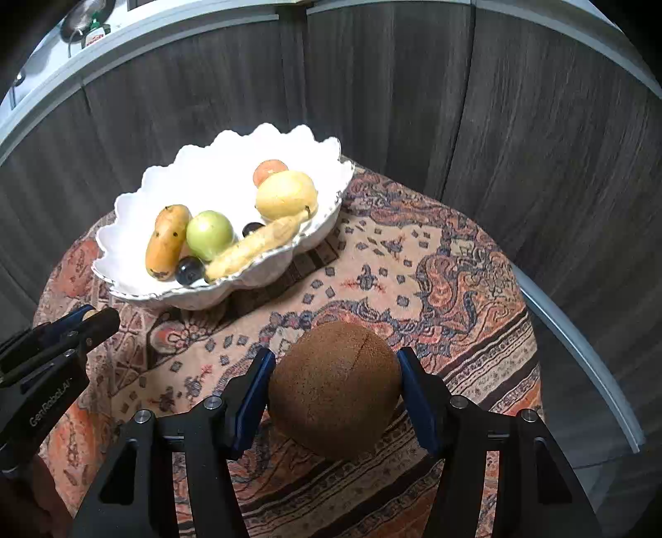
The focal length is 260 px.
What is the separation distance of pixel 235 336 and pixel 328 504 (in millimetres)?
144

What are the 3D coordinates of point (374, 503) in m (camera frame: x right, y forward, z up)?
(0.025, 0.115, -0.137)

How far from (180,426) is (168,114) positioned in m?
0.523

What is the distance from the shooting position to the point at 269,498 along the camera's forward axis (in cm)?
11.7

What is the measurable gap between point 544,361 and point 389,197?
1.139ft

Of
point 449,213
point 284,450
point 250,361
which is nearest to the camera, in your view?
point 284,450

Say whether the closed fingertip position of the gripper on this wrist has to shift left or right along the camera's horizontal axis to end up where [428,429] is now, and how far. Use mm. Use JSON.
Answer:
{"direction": "right", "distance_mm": 28}

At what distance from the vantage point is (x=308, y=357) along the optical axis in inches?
3.78

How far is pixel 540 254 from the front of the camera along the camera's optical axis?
0.797ft

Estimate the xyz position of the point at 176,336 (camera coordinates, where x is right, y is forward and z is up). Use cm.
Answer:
(-13.9, 19.1, -4.6)

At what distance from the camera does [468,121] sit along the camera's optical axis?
0.234 m

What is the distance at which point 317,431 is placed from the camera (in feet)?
0.269

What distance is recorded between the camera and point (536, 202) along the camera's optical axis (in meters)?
0.217

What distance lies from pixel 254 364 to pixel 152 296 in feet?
0.365

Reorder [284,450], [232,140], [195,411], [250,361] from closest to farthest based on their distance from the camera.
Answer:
[195,411]
[284,450]
[250,361]
[232,140]

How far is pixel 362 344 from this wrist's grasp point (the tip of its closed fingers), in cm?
3.5

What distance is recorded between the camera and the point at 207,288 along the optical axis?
0.147m

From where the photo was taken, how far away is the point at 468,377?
6.42 inches

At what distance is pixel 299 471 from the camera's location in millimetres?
130

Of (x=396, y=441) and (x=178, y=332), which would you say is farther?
(x=178, y=332)

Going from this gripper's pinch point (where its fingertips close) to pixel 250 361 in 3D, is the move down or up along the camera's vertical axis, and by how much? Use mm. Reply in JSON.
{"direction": "down", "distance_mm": 21}

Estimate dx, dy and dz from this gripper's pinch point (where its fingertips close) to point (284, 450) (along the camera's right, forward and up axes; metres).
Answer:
(-0.034, 0.010, -0.072)

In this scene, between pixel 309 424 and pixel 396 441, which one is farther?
pixel 396 441

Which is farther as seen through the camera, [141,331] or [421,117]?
[421,117]

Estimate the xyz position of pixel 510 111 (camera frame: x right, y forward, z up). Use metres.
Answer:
(0.192, 0.180, 0.190)

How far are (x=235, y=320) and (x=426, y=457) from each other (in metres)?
0.179

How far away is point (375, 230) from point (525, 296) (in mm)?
239
